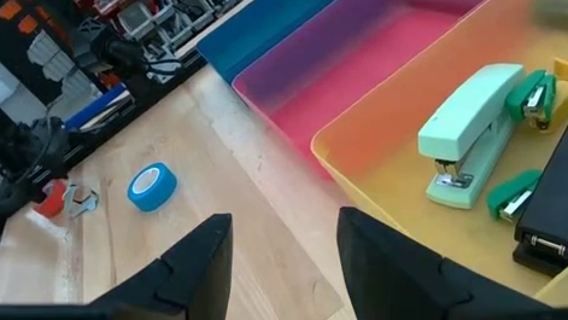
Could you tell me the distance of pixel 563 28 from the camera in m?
0.360

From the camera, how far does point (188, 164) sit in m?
0.513

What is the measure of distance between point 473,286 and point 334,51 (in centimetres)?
47.4

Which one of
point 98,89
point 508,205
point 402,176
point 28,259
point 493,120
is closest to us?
point 508,205

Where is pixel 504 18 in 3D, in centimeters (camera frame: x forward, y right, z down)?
(35.4, 19.0, -12.3)

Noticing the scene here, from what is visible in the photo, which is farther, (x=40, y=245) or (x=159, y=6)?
(x=159, y=6)

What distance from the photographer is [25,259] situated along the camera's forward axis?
21.67 inches

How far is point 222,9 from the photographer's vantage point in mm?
2267

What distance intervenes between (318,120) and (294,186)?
0.096 metres

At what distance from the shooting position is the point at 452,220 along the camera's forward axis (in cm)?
29.3

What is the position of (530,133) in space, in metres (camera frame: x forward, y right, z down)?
(0.311, 0.185, -0.020)

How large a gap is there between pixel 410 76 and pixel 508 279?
16.9cm

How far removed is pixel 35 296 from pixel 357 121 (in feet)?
1.495

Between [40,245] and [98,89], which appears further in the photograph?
[98,89]

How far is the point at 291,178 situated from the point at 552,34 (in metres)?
0.267

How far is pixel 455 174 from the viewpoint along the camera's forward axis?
11.35 inches

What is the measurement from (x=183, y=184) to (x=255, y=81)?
0.158m

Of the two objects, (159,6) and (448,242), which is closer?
(448,242)

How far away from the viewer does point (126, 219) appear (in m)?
0.494

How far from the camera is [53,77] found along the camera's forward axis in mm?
2527

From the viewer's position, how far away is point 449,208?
0.987 feet

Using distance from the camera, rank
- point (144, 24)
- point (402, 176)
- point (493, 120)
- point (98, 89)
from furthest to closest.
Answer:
1. point (98, 89)
2. point (144, 24)
3. point (402, 176)
4. point (493, 120)

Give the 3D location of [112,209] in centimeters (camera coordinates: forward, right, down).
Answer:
(52.8, -24.2, 7.0)
